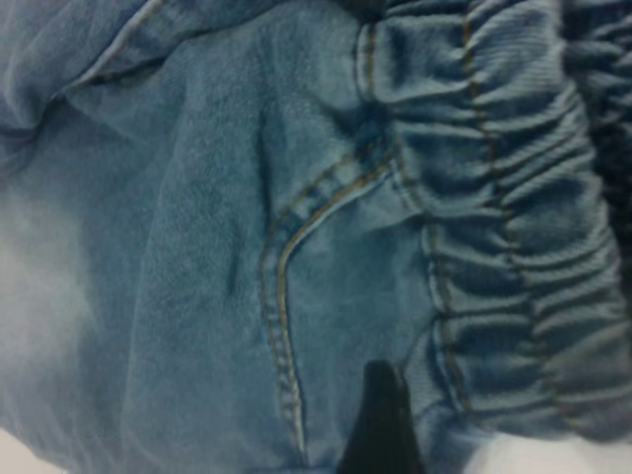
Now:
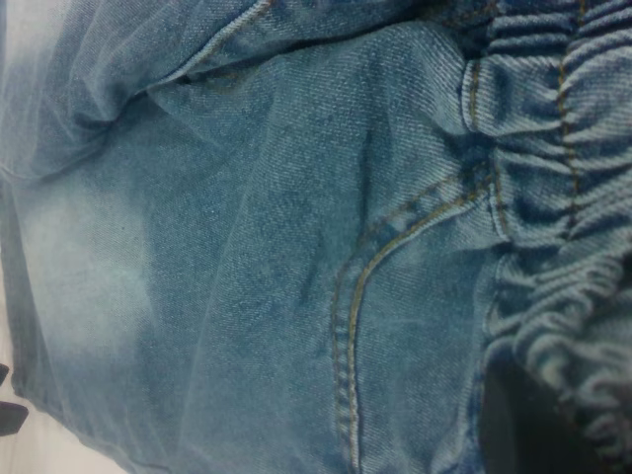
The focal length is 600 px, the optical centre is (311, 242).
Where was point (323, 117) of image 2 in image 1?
[219, 97]
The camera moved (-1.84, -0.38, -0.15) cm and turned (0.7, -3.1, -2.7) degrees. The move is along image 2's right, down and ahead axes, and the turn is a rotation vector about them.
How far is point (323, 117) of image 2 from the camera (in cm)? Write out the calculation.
Same point in image 1: (219, 97)
Lens distortion: small
With the camera's turn undone = (219, 97) rotated by (-0.7, 3.1, 2.7) degrees = (259, 102)
Shift in x = 259 - 323 = -64 px
Pixels from centre = 259 - 311 = -52 px
Depth = (focal length · move right - pixels from centre · move ahead) / shift = (600 · (-1.84) - (-52) · (-0.15)) / (-64) = (-1104 - 7.8) / (-64) = -1111.8 / (-64) = 17.4 cm
